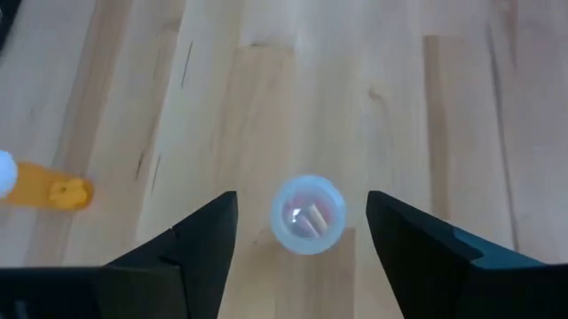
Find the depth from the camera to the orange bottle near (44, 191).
15.7 centimetres.
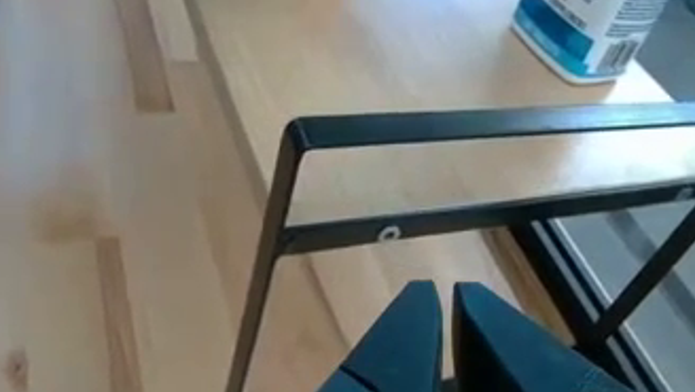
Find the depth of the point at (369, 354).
7.9 centimetres.
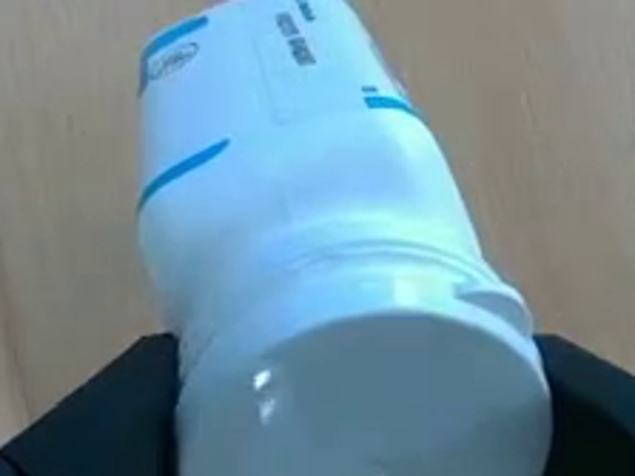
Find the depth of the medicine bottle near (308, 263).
9.3 centimetres.
